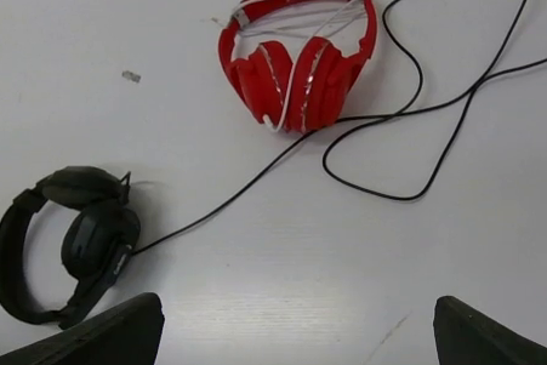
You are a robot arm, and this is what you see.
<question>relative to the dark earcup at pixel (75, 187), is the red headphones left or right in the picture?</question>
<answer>Right.</answer>
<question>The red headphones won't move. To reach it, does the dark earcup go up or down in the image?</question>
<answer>Up.</answer>
